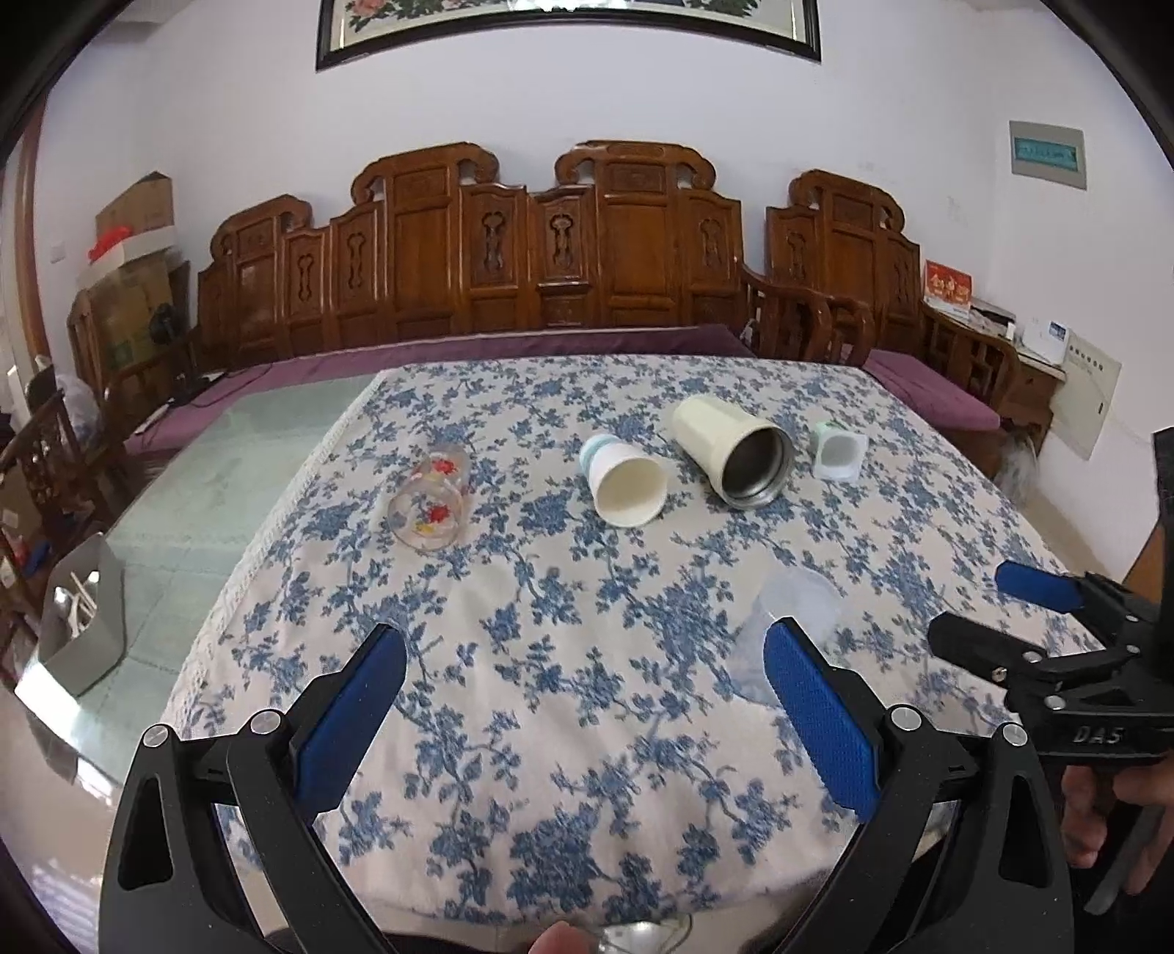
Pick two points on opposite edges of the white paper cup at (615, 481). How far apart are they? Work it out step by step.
True size ≈ 6.9 cm
Edges: (589, 491), (662, 465)
Apparent size = √((662 - 589)² + (491 - 465)²) = 77 px
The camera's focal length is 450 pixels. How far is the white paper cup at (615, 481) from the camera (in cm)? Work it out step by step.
Depth = focal length × true size / apparent size = 450 × 6.9 / 77 = 40.3 cm
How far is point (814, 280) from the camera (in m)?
1.314
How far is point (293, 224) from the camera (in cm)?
117.1
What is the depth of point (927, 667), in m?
0.269
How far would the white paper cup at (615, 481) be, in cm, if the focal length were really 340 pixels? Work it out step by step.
Depth = focal length × true size / apparent size = 340 × 6.9 / 77 = 30.5 cm
